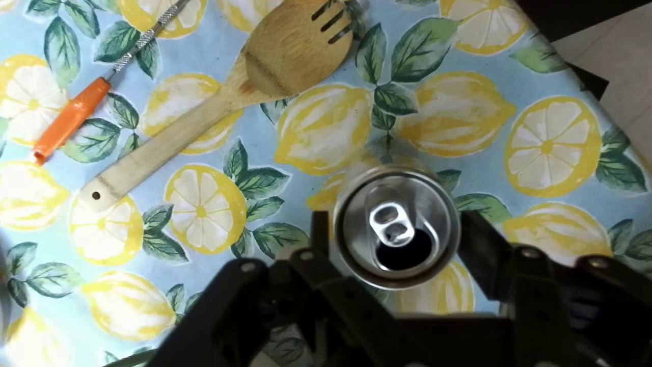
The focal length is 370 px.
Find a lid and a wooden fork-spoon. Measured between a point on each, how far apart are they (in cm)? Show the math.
Lid: at (397, 217), depth ≈ 15.6 cm
Wooden fork-spoon: at (295, 49), depth ≈ 28.9 cm
Difference in the image plane ≈ 13.1 cm
Depth difference = 28.9 − 15.6 = 13.3 cm
Straight-line distance = √(difference in the image plane² + depth difference²) = √(13.1² + 13.3²) = 18.7 cm
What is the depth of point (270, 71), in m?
0.294
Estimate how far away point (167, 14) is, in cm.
30.2
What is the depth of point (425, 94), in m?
0.296
